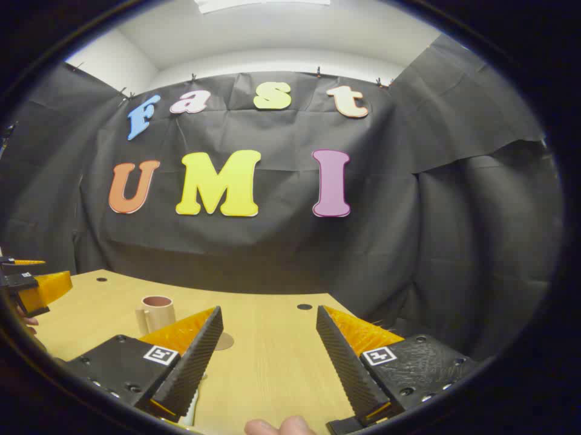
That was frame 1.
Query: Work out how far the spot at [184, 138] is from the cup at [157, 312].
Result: About 0.859 m, straight-line.
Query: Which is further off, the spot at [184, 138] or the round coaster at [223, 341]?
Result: the spot at [184, 138]
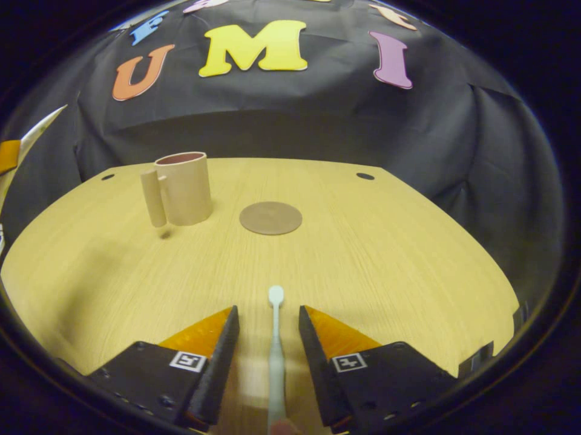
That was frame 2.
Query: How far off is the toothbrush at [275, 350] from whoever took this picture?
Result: The depth is 0.108 m.
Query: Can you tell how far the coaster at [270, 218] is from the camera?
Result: Somewhere near 0.280 m.
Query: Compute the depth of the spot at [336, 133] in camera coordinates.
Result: I'd estimate 0.541 m.
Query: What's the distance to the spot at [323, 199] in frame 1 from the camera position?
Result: About 0.724 m from the camera.
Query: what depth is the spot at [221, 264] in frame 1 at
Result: The spot at [221, 264] in frame 1 sits about 0.690 m away.
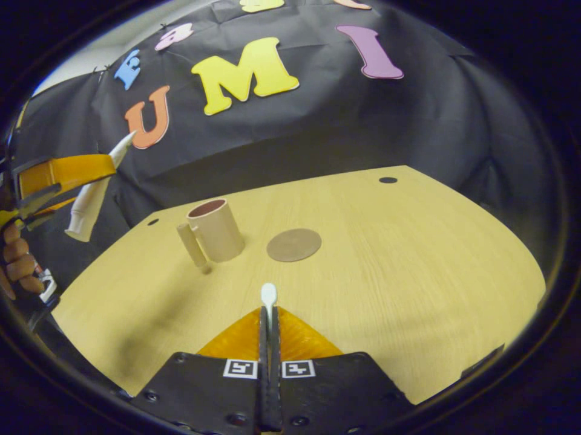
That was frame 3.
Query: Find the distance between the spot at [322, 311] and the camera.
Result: 0.190 m from the camera.
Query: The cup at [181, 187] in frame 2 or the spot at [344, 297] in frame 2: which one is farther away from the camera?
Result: The cup at [181, 187] in frame 2 is more distant.
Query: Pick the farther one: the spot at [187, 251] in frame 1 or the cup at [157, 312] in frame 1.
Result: The spot at [187, 251] in frame 1 is further away.
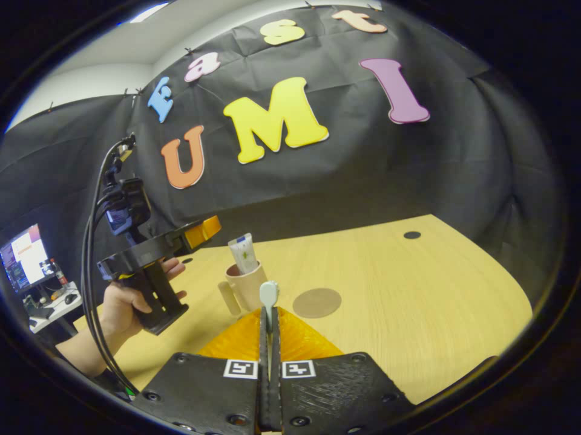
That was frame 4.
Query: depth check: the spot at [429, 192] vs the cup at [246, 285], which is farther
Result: Looks like the spot at [429, 192].
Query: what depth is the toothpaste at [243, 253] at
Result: Around 0.323 m.
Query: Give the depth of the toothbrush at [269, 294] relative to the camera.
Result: The depth is 0.138 m.
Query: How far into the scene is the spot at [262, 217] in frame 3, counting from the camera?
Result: It's about 0.450 m away.
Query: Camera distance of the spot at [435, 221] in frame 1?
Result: Around 0.624 m.
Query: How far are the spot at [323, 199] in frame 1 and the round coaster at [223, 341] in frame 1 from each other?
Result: About 0.621 m, straight-line.
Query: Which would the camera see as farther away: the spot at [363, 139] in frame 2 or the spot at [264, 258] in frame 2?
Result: The spot at [363, 139] in frame 2.
